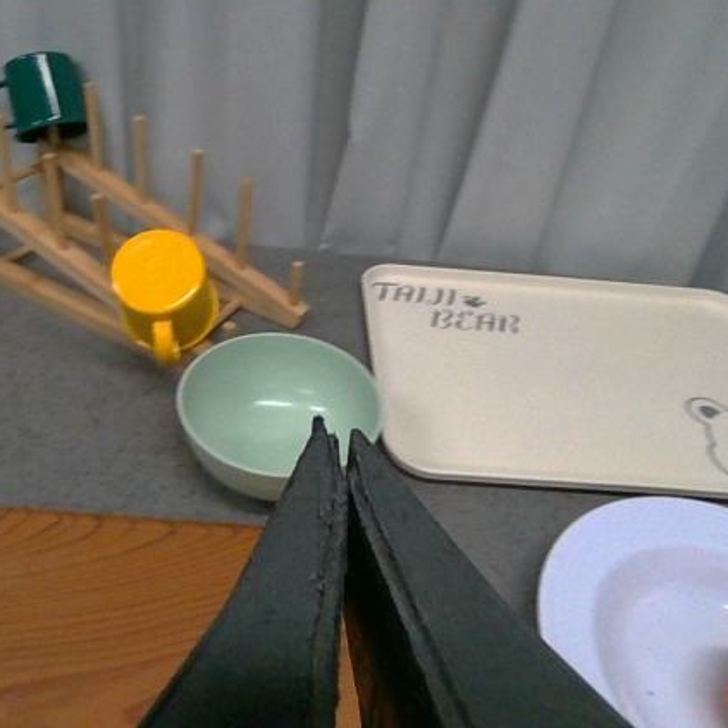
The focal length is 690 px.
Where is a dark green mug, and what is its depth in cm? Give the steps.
Location: (42, 81)
Opposite edges: (28, 54), (37, 138)
Apparent size = sqrt((37 - 28)**2 + (138 - 54)**2) = 84 px
Actual size ~ 7.6 cm
Distance = focal length * actual size / apparent size = 690 * 7.6 / 84 = 62.4 cm
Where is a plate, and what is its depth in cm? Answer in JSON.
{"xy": [656, 591], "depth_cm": 40.5}
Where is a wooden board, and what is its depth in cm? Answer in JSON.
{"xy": [52, 616], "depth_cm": 36.9}
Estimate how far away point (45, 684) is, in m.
0.34
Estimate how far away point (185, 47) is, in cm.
62.9
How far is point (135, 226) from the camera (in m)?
0.69
